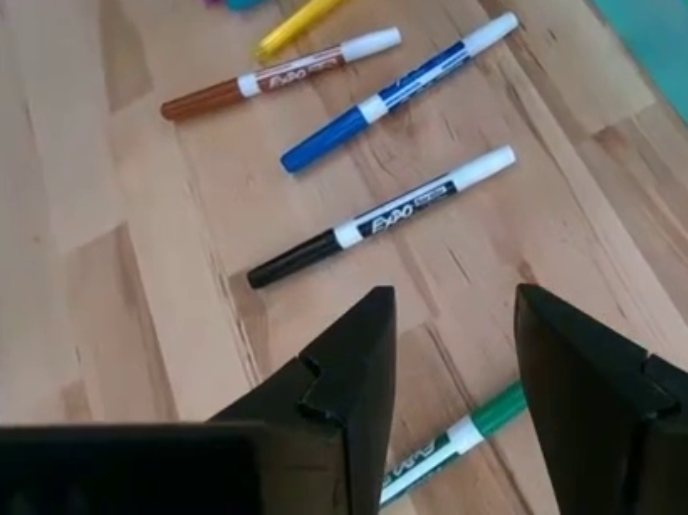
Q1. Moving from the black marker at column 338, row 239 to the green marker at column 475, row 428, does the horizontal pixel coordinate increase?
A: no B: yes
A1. B

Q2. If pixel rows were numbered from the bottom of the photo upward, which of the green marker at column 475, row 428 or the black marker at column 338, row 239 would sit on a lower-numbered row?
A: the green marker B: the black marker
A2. A

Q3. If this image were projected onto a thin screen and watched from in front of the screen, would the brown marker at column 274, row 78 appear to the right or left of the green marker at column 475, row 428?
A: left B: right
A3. A

